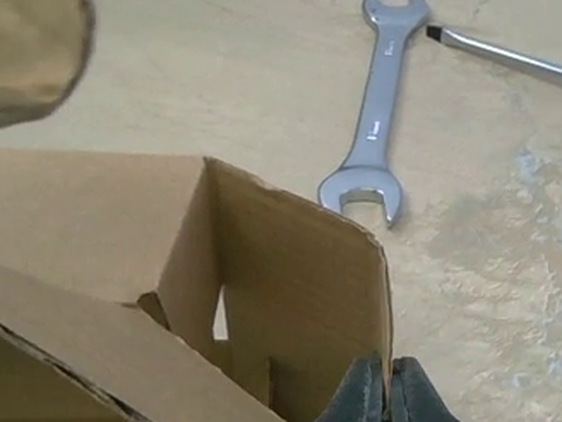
viewer distance to pixel <328, 38>: 37.8 centimeters
est. distance pixel <328, 38> to pixel <329, 325>: 23.8 centimeters
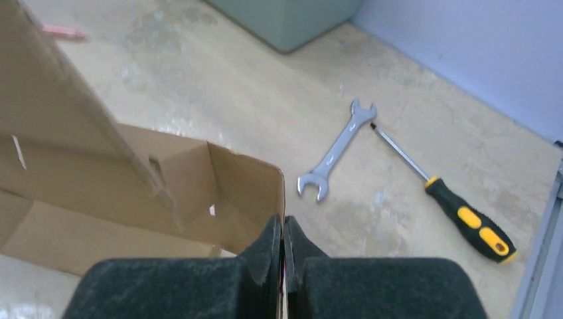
viewer distance to pixel <18, 213>: 24.4 centimeters
est. distance pixel <348, 188> to pixel <420, 154>: 11.5 centimeters
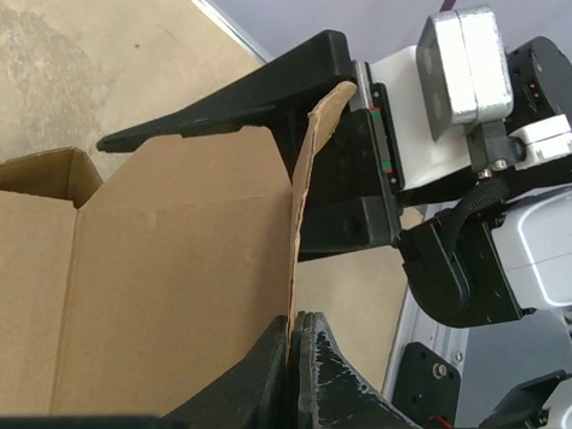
viewer distance to pixel <180, 189>: 20.3 centimeters
est. distance pixel <440, 245> to pixel <535, 59>: 10.5 centimeters
